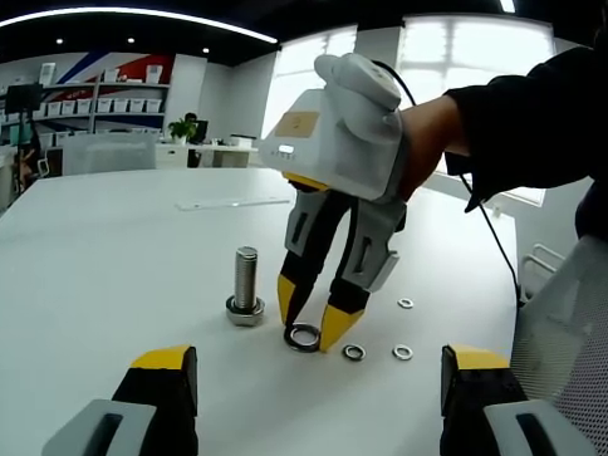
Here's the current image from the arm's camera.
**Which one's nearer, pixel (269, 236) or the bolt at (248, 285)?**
bolt at (248, 285)

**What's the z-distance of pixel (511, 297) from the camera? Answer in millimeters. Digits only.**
343

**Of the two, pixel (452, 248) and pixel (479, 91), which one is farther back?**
pixel (452, 248)

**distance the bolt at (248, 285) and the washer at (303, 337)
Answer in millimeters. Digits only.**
67

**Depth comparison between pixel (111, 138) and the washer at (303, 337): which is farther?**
pixel (111, 138)

